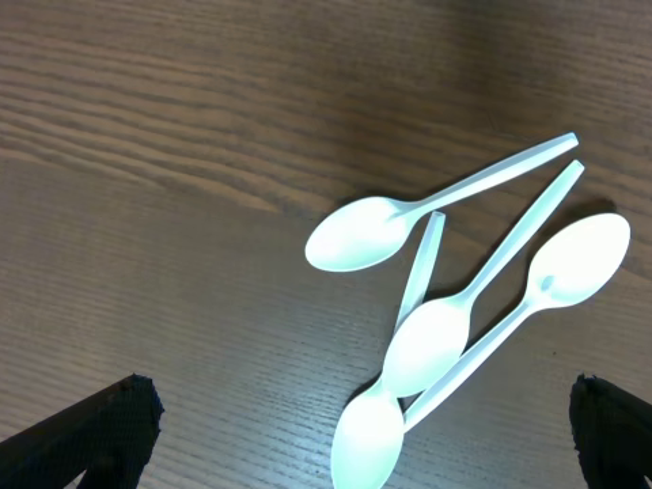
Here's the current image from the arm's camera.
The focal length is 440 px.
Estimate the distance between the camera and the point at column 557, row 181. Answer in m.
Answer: I'd estimate 0.242 m.
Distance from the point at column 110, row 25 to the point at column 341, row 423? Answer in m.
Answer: My estimate is 0.284 m.
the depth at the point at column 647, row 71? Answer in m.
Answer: Somewhere near 0.239 m.
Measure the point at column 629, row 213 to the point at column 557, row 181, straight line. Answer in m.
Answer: Approximately 0.044 m.
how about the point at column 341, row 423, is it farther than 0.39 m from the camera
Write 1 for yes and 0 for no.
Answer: 0
